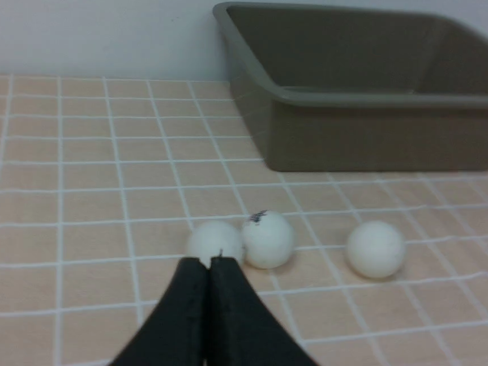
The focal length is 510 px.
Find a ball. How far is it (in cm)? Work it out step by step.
Position in the image: (375, 243)
Edges: (348, 240), (403, 259)
Apparent size = √((403 - 348)² + (259 - 240)²) = 58 px
Physical size ≈ 4.0 cm
Distance from the camera = focal length · physical size / apparent size = 510 · 4.0 / 58 = 35.2 cm
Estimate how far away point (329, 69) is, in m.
0.61
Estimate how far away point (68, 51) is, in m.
0.56
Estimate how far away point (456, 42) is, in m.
0.58
